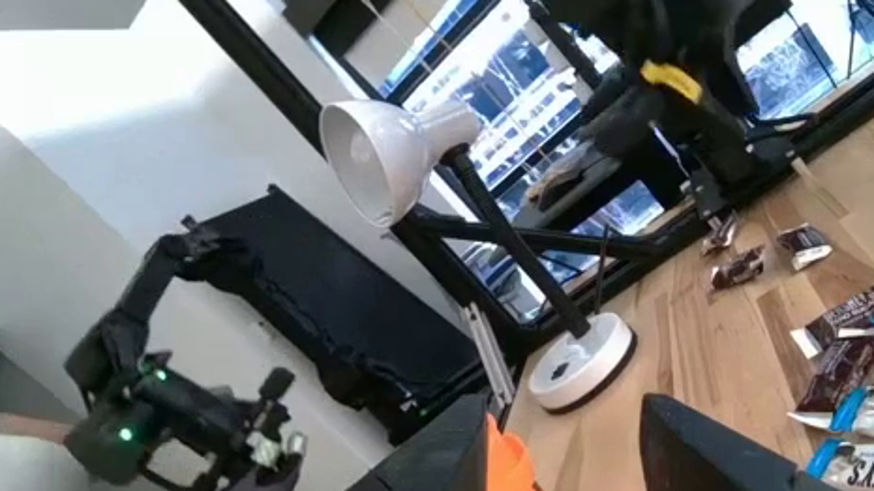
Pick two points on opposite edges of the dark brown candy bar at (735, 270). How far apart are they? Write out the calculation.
Actual size ≈ 5.3 cm
Edge pixels: (711, 283), (762, 258)
Size in the image = √((762 − 711)² + (283 − 258)²) = 57 px
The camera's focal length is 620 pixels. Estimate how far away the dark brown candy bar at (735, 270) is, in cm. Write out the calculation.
Depth = focal length × actual size / size in the image = 620 × 5.3 / 57 = 57.6 cm
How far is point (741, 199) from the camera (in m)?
0.71
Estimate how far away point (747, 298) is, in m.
0.54
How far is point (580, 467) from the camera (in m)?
0.53
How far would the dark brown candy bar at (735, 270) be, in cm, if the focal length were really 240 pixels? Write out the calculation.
Depth = focal length × actual size / size in the image = 240 × 5.3 / 57 = 22.3 cm
